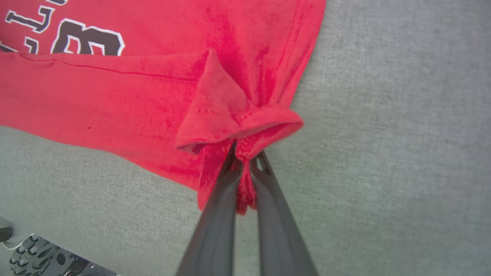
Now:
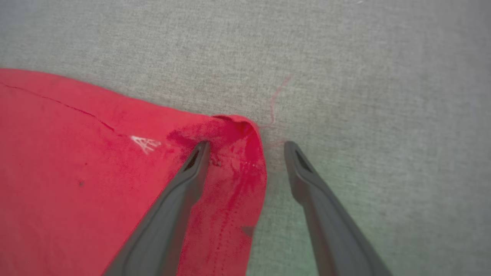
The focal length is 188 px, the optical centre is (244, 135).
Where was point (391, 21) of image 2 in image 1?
out of view
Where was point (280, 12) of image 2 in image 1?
out of view
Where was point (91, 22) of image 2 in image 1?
out of view
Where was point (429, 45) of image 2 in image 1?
out of view
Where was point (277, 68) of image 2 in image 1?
out of view
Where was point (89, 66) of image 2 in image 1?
out of view
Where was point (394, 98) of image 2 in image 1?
out of view
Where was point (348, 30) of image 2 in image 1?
out of view
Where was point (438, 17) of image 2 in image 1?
out of view
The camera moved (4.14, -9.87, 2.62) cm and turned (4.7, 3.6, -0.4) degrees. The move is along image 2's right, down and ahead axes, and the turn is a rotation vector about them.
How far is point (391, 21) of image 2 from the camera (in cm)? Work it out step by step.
In image 1: out of view, so can't triangulate
Depth ~ 12.3 cm
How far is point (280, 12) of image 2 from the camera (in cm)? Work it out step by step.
In image 1: out of view, so can't triangulate
Depth ~ 13.0 cm
